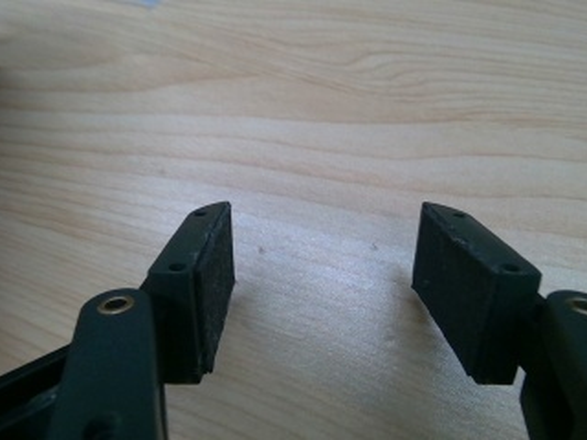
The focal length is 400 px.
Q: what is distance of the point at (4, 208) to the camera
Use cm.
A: 13.2cm
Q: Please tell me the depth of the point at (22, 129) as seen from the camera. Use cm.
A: 15.0cm
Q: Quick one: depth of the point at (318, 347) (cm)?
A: 10.6cm
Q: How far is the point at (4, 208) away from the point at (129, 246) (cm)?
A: 4.8cm
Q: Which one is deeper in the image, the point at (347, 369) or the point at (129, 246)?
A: The point at (129, 246)
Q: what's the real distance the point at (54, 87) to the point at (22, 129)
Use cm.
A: 2.3cm
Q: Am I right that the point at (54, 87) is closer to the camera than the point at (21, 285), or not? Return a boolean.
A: False
